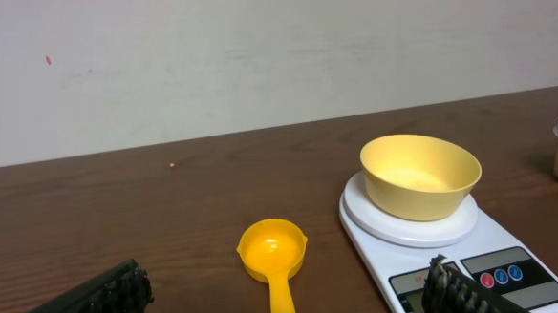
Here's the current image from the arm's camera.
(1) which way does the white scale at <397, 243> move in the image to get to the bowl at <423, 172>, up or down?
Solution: up
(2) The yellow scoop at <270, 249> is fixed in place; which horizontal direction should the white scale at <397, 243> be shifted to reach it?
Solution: left
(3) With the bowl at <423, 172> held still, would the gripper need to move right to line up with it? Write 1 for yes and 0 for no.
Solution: 1
